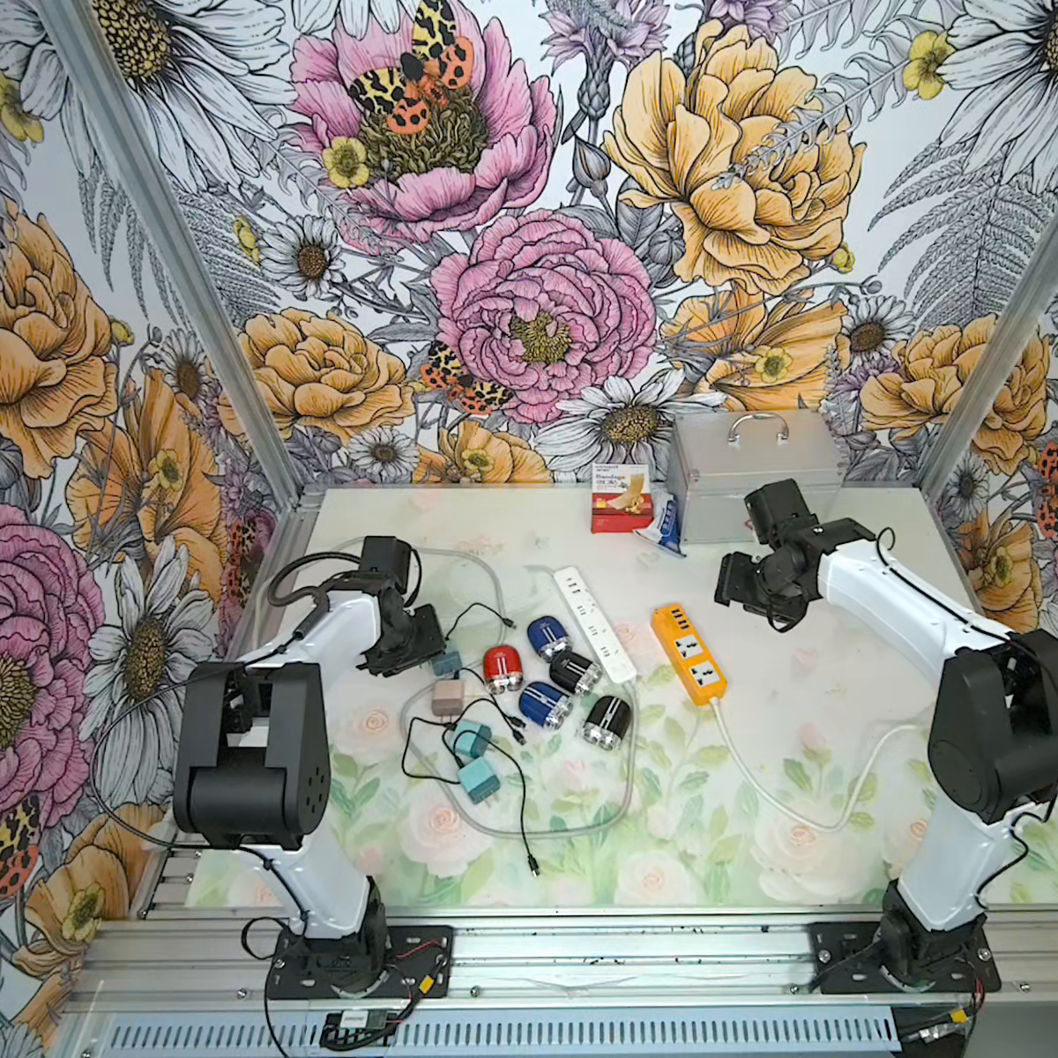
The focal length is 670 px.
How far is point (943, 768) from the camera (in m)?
0.534
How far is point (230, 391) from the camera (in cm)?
106.4
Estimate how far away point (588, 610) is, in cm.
103.7
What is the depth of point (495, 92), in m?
0.792
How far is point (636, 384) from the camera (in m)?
1.108
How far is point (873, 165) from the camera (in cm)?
85.7
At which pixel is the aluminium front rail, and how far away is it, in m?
(644, 960), 0.781 m
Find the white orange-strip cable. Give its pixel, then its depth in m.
(720, 725), 0.935 m
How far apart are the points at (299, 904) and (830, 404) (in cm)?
103.0
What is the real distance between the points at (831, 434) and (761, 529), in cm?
50.1
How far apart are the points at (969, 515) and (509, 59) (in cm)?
99.1
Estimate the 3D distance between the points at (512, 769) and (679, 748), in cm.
22.9
